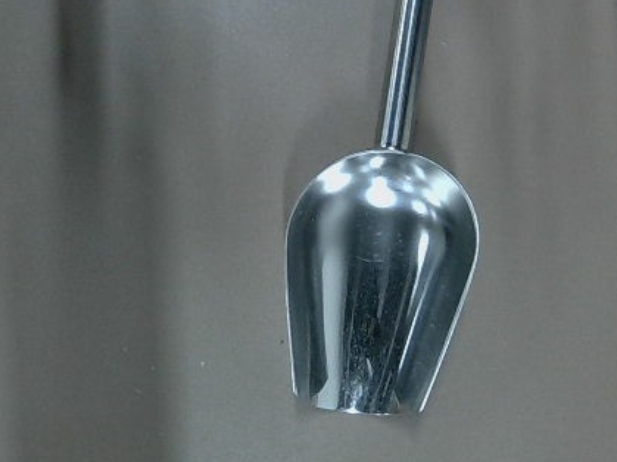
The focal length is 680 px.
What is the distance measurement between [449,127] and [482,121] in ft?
0.061

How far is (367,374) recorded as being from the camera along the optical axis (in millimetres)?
364

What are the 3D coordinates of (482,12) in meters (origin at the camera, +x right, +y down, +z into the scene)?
(0.099, -0.124, 0.386)

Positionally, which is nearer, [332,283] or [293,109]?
[332,283]

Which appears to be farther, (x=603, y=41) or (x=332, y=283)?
(x=603, y=41)

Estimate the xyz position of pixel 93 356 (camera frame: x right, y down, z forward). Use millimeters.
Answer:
(-119, 69, 375)

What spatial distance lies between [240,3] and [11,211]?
0.173m

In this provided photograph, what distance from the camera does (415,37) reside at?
334mm

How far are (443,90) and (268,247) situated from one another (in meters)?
0.133

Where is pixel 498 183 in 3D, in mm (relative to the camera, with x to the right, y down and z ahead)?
(107, -27, 387)

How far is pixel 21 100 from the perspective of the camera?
1.221 ft

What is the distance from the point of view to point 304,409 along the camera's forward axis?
382mm

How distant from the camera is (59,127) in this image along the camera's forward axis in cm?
37.3

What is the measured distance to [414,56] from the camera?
0.336m

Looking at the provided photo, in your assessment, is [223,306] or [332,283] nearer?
[332,283]

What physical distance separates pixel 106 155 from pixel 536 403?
0.910 ft

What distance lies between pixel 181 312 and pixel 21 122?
0.454 feet

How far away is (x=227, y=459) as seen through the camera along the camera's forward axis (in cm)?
37.9

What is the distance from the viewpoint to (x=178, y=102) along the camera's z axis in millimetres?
377

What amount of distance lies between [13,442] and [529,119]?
0.338 m

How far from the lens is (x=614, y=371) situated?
0.391 meters
